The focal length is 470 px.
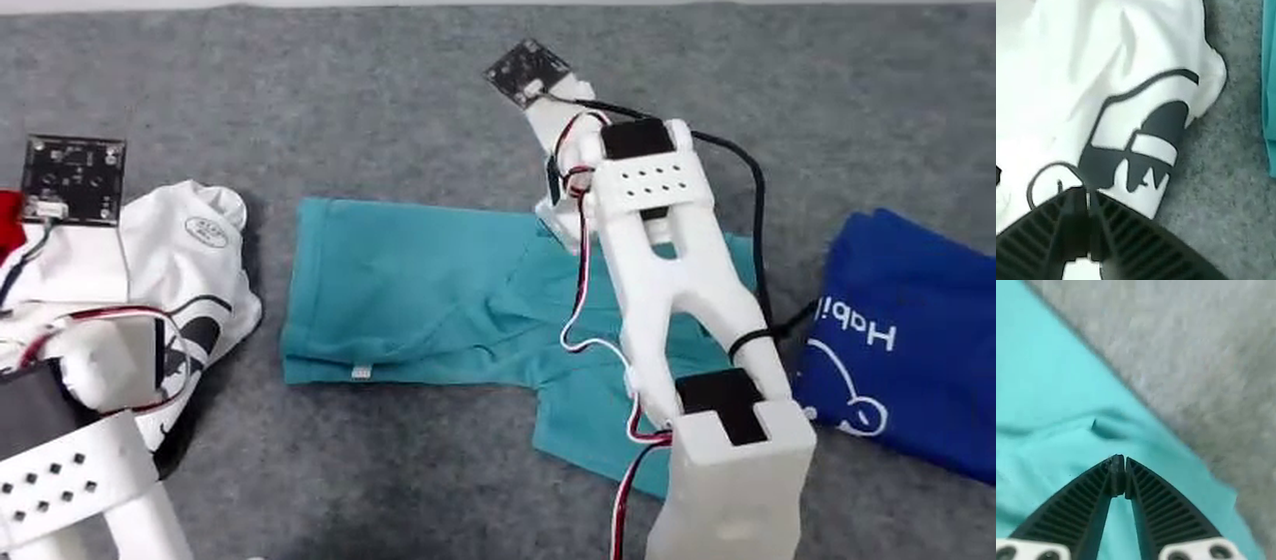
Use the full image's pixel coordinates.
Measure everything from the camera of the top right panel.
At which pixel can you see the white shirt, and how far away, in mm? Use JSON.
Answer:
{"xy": [1063, 48], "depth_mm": 196}

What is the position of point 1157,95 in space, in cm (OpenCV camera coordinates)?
(1.0, -2.1, 21.8)

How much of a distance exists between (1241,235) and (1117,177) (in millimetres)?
84

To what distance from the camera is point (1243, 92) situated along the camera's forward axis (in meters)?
0.26

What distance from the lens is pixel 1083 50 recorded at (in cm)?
19.9

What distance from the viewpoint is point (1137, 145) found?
0.22m

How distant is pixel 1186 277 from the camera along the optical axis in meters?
0.10

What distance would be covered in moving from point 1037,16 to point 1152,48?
0.05 m

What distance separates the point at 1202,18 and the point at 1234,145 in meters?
0.07

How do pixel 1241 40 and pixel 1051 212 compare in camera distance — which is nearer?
pixel 1051 212

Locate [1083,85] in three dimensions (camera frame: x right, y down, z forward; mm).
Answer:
(-22, -23, 197)

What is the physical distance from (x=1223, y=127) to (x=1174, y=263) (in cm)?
17.1

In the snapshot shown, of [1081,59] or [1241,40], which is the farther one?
[1241,40]

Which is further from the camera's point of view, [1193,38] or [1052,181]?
[1193,38]

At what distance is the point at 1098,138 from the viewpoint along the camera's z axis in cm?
21.0

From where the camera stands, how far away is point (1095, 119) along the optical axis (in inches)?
8.29

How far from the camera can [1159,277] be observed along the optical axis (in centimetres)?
9.6

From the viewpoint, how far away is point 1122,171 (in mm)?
214
